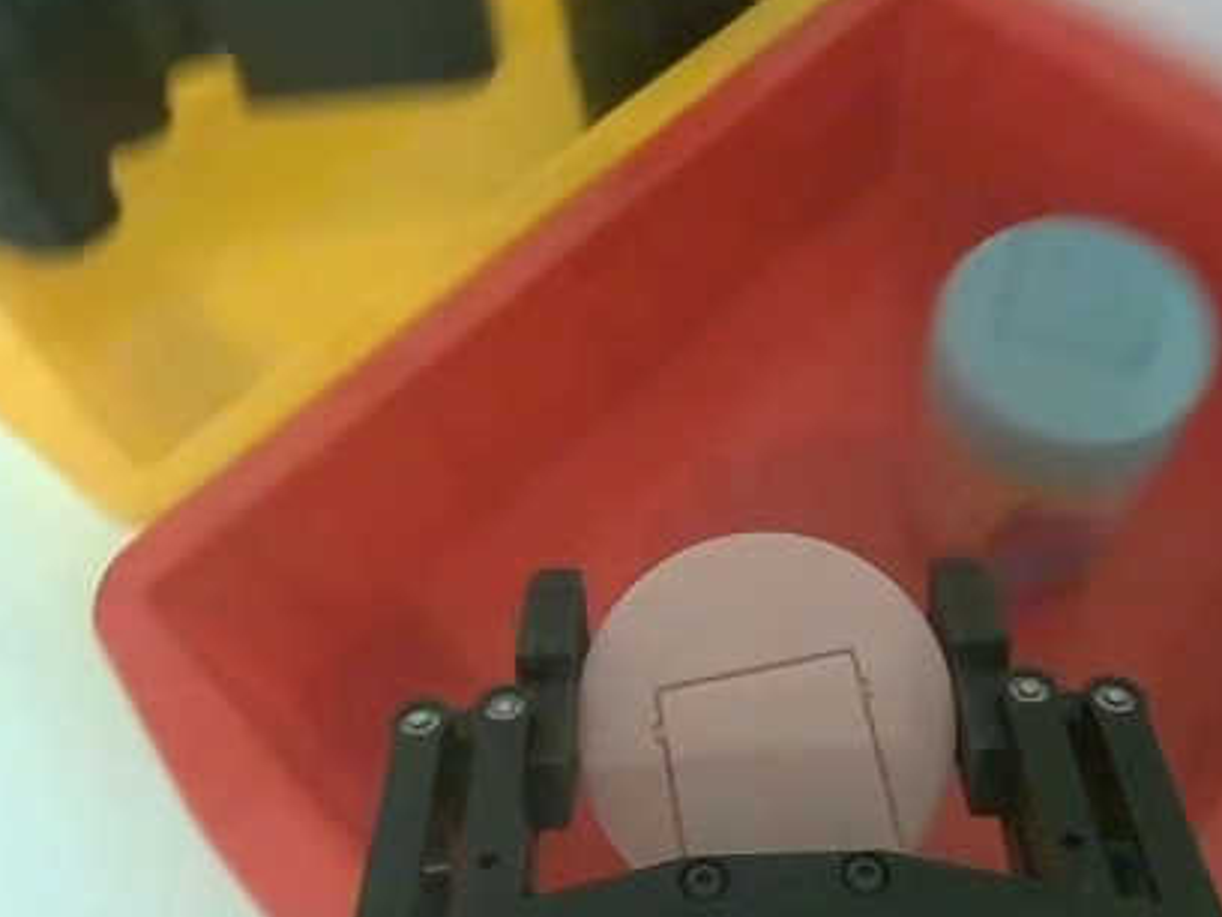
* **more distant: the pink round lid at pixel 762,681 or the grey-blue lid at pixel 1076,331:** the grey-blue lid
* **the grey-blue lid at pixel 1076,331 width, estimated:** 0.048 m
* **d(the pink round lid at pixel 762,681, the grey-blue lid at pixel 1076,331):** 0.105 m
